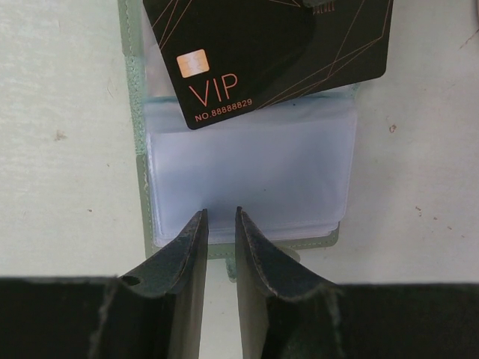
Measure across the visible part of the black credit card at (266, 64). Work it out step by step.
True size ≈ 8.9 cm
Endpoints: (165, 64), (385, 64)
Size in pixels = 385 - 165 = 220 px
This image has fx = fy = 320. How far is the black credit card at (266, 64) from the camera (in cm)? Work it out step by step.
Distance from the camera = focal length · true size / size in pixels = 320 · 8.9 / 220 = 12.9 cm
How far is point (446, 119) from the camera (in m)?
0.173
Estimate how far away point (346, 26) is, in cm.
12.3
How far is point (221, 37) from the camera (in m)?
0.120
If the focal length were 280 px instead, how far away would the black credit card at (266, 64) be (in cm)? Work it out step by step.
Distance from the camera = focal length · true size / size in pixels = 280 · 8.9 / 220 = 11.3 cm
